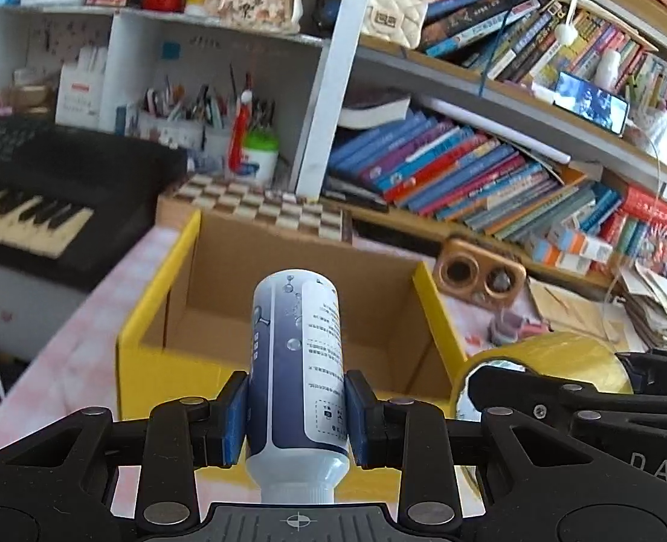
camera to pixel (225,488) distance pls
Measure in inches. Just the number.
11.6
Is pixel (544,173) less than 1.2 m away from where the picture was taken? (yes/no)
yes
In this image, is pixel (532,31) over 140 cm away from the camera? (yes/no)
no
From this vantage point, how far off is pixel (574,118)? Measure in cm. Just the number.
68.9
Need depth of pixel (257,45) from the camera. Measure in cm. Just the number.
88.3
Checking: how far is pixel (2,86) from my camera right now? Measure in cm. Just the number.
79.9
